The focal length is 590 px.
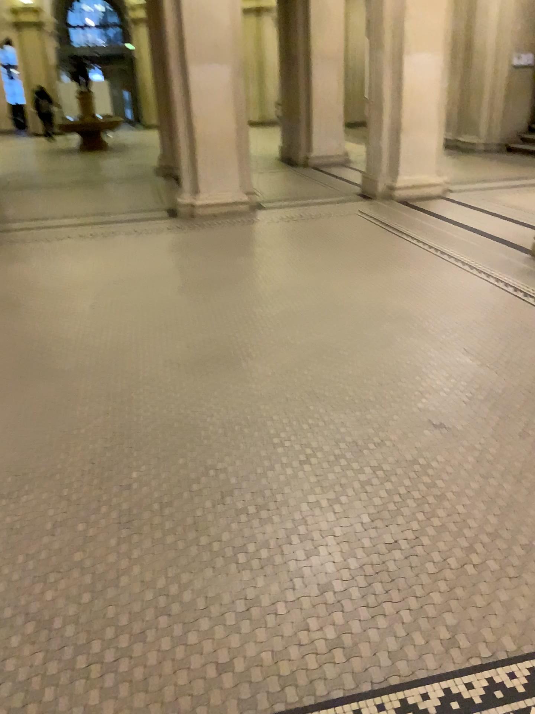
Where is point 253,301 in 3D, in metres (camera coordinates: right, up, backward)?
(-0.09, 0.35, -4.39)

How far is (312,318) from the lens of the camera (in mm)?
4027

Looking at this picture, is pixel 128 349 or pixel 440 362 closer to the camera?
pixel 440 362

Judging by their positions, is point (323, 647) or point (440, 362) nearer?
point (323, 647)

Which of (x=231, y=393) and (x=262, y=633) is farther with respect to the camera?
(x=231, y=393)

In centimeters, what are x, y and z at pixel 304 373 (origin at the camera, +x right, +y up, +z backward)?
(21, -13, -325)

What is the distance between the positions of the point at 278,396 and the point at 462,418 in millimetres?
896

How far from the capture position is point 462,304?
13.6ft

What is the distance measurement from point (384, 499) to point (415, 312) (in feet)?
6.72

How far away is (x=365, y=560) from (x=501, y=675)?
522 millimetres

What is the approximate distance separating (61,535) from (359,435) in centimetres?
131

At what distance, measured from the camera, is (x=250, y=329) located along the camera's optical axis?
3.89 meters

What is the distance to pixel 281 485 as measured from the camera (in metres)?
2.36

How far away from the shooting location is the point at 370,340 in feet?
11.9

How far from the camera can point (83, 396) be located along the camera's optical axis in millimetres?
3146

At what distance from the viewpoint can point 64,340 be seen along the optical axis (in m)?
3.88

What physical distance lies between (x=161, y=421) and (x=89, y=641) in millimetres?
1242

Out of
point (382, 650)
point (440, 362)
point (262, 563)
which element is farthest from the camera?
point (440, 362)

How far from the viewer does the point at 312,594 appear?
1.85 metres

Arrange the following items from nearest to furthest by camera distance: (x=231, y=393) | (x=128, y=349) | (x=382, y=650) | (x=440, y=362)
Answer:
1. (x=382, y=650)
2. (x=231, y=393)
3. (x=440, y=362)
4. (x=128, y=349)

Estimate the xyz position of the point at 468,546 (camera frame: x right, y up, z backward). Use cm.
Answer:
(68, -67, -201)

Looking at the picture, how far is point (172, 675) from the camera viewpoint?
1.61m

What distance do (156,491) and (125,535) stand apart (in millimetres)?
263
